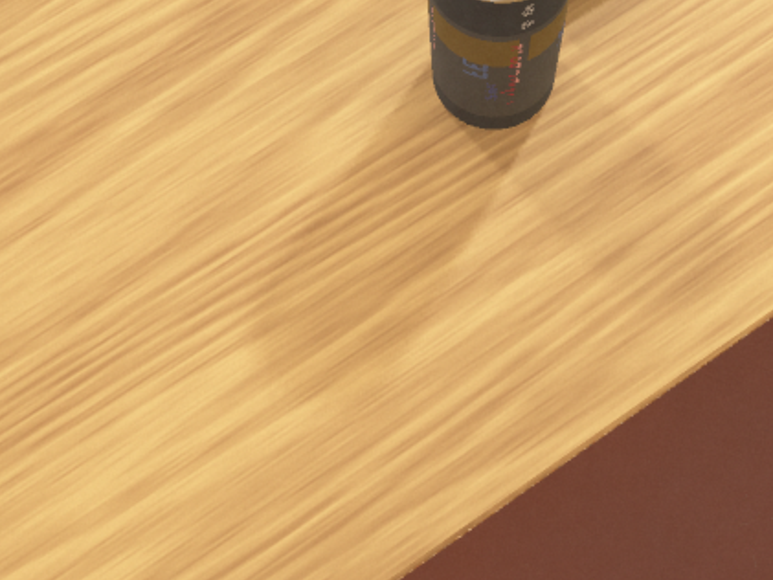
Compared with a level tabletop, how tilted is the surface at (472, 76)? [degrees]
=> 90
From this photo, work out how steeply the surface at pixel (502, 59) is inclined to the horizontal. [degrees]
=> 90
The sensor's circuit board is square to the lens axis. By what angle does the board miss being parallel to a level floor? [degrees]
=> 13
